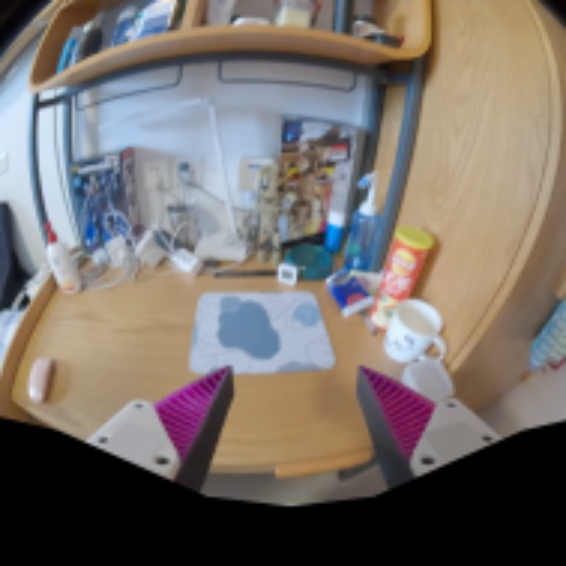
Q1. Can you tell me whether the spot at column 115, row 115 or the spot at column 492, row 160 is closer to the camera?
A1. the spot at column 492, row 160

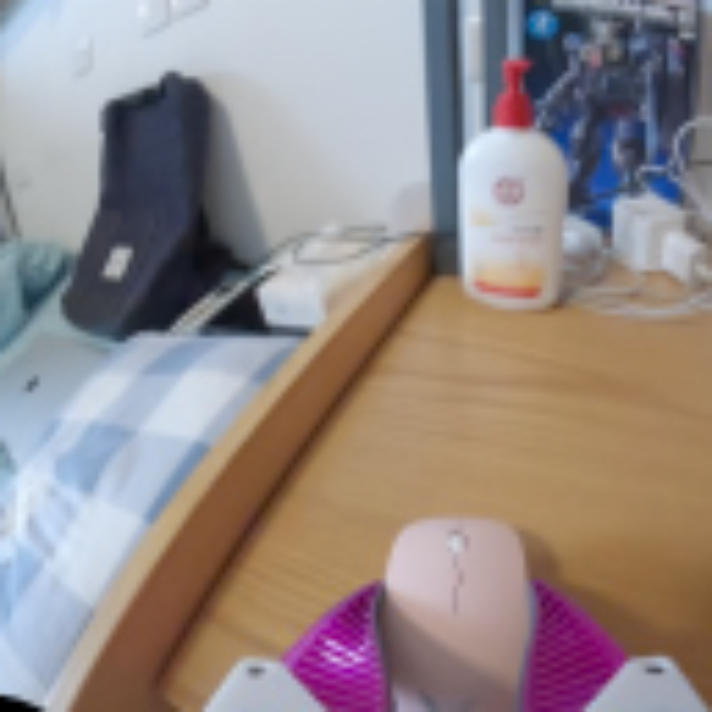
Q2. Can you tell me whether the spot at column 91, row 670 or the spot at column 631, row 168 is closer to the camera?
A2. the spot at column 91, row 670

